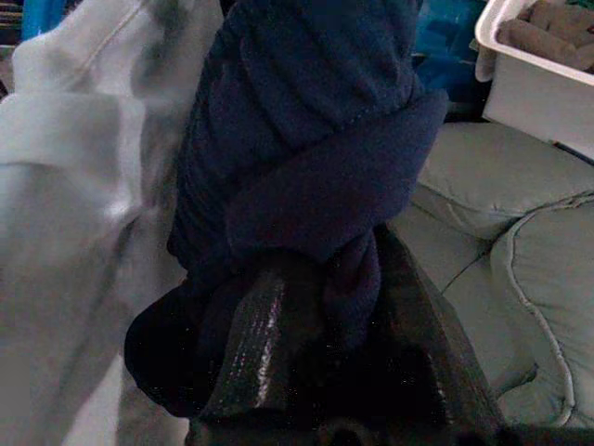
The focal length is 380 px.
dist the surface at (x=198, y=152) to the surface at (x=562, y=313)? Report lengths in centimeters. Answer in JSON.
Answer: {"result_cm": 42.8}
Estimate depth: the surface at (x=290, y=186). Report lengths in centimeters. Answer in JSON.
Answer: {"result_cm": 7.0}
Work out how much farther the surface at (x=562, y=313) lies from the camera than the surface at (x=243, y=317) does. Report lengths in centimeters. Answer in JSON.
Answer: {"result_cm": 32.3}
